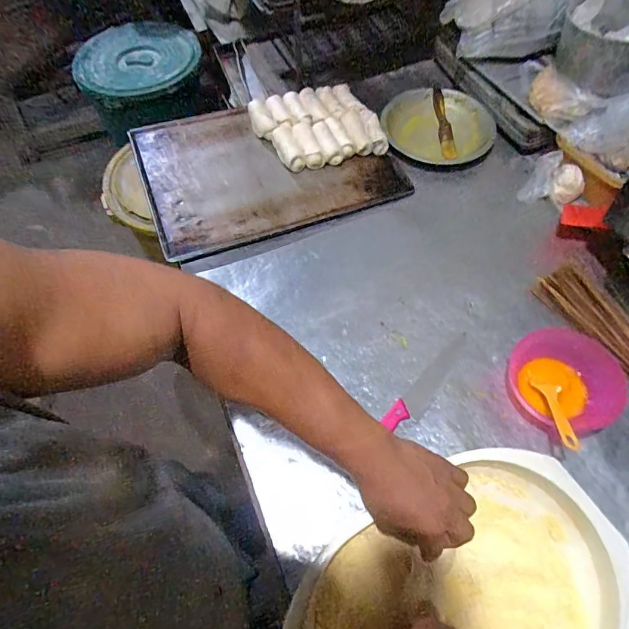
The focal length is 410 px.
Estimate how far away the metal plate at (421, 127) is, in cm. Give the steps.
Edges: (382, 127), (496, 127)
Real span ≈ 22.7 cm
Apparent span = 496 − 382 = 114 px
Distance = focal length × real span ÷ apparent span = 410 × 22.7 ÷ 114 = 81.6 cm
